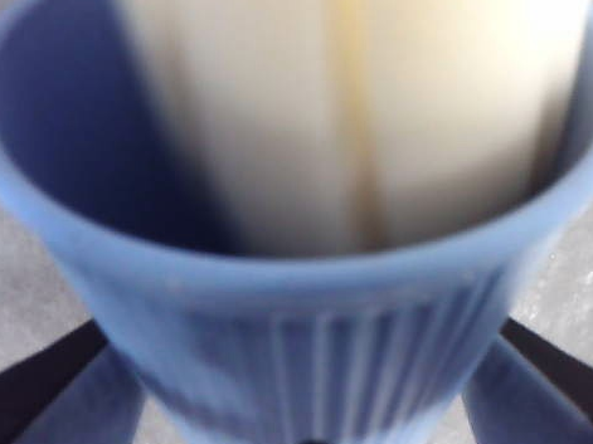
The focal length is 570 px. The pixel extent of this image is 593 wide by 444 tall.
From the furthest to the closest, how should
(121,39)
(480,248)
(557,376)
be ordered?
(121,39) > (557,376) > (480,248)

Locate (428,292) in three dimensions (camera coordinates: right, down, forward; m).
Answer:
(0.013, 0.007, 0.057)

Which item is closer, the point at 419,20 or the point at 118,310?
the point at 118,310

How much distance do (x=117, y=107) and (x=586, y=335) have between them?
0.52 meters

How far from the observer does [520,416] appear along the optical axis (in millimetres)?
81

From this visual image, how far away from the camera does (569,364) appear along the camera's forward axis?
8.7cm

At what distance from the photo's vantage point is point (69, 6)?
3.58 inches

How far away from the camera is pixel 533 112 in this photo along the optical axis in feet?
0.31

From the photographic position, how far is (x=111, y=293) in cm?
6.1

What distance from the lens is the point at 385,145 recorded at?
12.2cm

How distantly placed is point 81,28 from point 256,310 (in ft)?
0.21

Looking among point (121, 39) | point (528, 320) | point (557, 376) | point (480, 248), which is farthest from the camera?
point (528, 320)

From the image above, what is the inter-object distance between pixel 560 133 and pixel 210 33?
7.0cm

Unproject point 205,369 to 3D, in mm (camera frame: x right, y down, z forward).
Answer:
(-11, 18, 72)

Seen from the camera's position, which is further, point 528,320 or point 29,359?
point 528,320

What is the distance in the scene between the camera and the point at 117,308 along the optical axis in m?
0.07

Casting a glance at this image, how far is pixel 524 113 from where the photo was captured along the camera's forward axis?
0.315 ft

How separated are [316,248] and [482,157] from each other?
4.7 cm

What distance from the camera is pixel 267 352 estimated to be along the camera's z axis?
6.6 centimetres

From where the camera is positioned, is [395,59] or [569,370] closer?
[569,370]

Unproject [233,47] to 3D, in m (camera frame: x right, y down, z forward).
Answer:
(-0.013, -0.037, 0.117)

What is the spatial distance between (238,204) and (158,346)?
6.8 centimetres

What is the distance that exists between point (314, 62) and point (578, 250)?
361mm
